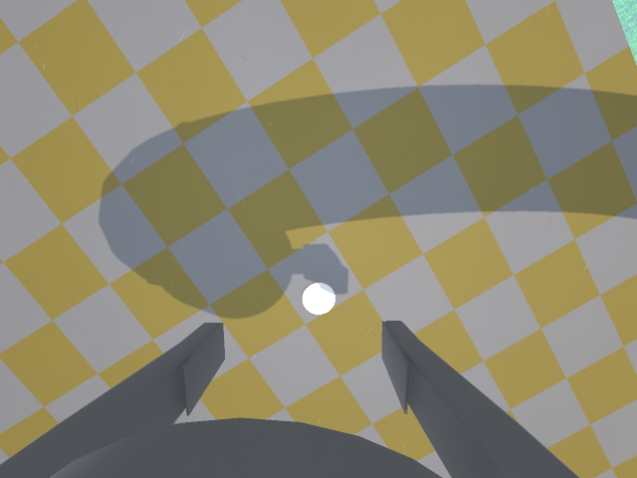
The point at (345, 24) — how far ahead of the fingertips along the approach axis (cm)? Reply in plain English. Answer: For the fingertips to be even with the point at (345, 24), the arm must advance 6.3 cm.
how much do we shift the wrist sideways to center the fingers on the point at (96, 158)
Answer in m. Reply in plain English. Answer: Measured sideways from the fingers, the position of the point at (96, 158) is 0.147 m to the left.
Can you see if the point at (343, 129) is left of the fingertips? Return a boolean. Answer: false
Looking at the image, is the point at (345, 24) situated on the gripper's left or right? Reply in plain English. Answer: Relative to my fingers, the point at (345, 24) is on my right.
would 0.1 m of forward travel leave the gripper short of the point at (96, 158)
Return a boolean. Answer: false
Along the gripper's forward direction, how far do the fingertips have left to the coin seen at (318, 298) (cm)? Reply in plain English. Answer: The approach-axis offset between the TCP and the coin seen at (318, 298) is 6.7 cm.
